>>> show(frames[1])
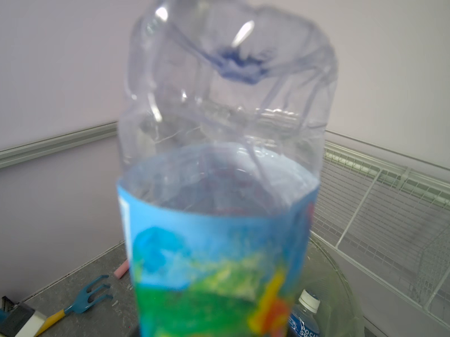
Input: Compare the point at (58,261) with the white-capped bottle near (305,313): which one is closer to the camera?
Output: the white-capped bottle near (305,313)
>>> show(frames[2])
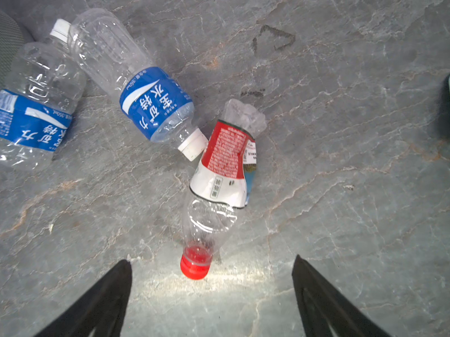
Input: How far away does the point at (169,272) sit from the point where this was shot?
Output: 228 millimeters
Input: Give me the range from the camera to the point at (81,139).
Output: 238 millimeters
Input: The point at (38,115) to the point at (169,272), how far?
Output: 221 millimeters
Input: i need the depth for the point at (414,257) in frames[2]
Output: 214 millimeters
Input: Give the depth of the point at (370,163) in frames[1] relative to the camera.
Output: 383 millimeters
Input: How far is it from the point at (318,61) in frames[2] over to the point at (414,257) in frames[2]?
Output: 219 millimeters
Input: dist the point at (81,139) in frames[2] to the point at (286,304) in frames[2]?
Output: 313 millimeters
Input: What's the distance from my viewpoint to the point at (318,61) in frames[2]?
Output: 221 millimeters
